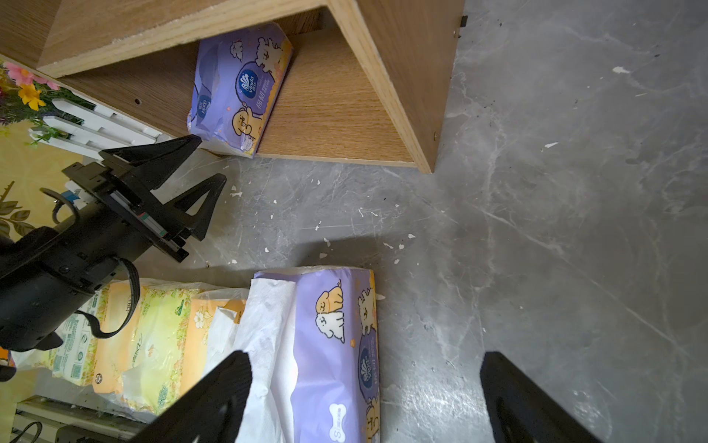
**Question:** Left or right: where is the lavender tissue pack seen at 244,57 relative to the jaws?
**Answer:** left

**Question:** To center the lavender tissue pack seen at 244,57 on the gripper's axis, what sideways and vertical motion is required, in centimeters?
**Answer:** 12.9 to the left, 11.7 up

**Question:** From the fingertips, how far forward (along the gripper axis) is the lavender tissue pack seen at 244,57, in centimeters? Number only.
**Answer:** 24.8

